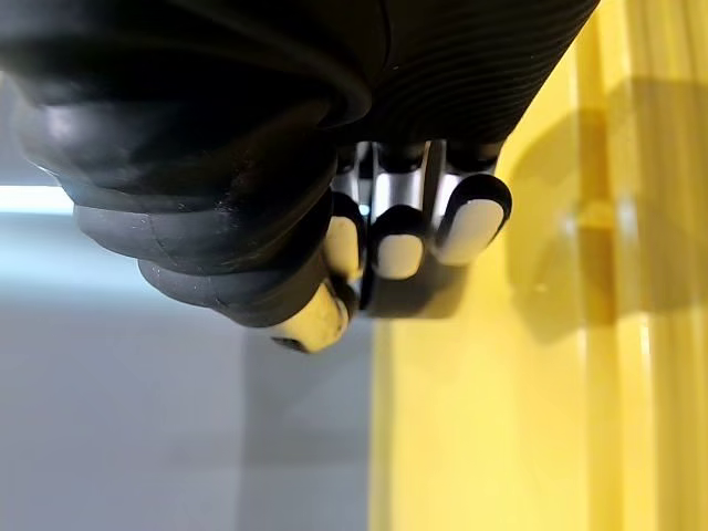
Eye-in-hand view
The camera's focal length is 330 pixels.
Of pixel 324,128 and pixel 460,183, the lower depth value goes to pixel 324,128.
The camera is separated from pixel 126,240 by 6.1 centimeters.
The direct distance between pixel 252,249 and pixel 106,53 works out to 3.6 centimeters.
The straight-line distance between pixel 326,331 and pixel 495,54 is 9.3 centimeters.
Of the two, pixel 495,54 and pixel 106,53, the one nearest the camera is pixel 106,53.
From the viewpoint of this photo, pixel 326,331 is 12.4 centimeters away.
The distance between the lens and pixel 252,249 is 6.7 centimeters.
